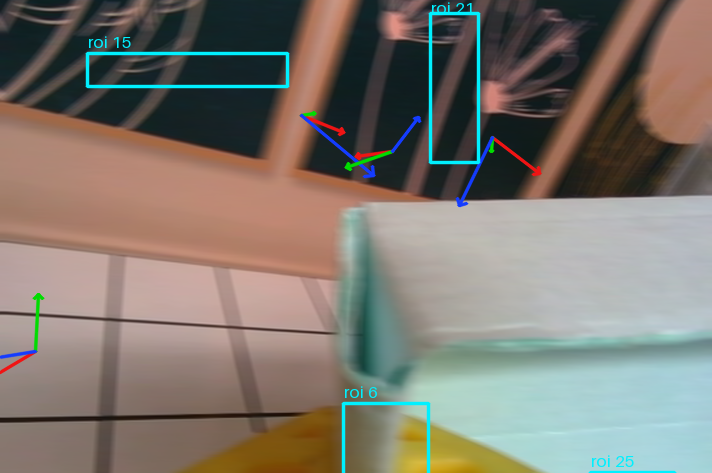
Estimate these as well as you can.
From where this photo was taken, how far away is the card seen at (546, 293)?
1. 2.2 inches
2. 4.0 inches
1. 2.2 inches

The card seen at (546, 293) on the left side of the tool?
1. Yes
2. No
2. No

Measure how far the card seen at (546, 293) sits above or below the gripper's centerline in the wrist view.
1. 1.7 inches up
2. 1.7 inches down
1. 1.7 inches up

